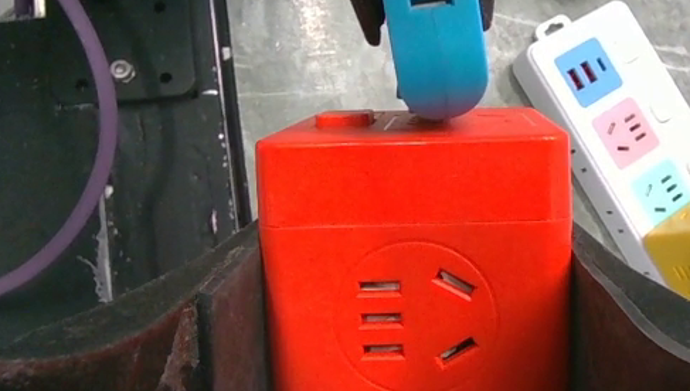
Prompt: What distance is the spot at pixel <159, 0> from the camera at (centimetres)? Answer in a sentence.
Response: From where the picture was taken, the spot at pixel <159, 0> is about 34.7 cm away.

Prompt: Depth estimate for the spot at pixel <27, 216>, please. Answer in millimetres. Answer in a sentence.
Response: The camera sees the spot at pixel <27, 216> at a depth of 330 mm.

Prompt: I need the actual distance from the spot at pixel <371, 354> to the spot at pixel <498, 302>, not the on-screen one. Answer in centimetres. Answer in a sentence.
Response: The straight-line distance between the spot at pixel <371, 354> and the spot at pixel <498, 302> is 2.6 cm.

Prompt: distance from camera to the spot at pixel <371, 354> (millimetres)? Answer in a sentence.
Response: The spot at pixel <371, 354> lies at roughly 121 mm from the camera.

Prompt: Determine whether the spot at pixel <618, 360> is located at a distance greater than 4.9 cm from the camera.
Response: yes

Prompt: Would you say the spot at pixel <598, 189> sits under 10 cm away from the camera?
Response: no

